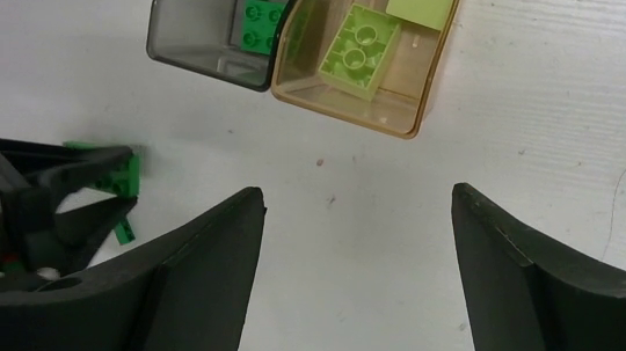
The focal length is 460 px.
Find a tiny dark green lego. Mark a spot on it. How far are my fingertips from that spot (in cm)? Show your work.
Where the fingertips would meet: pixel (357, 194), depth ≈ 14.9 cm
Tiny dark green lego: pixel (261, 21), depth ≈ 27.9 cm
Forward = object depth - fingertip depth = 27.9 - 14.9 = 13.0 cm
Right of the fingertips ≈ -6.3 cm
Down from the fingertips ≈ -8.9 cm
Total distance = √(forward² + right² + down²) = √(13.0² + (-6.3)² + (-8.9)²) = 17.0 cm
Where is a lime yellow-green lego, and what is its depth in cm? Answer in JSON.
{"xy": [419, 4], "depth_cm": 23.8}
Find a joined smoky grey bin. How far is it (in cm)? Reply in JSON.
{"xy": [194, 34], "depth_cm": 28.4}
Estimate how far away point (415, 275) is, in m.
0.303
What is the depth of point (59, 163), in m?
0.276
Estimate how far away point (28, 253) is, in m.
0.208
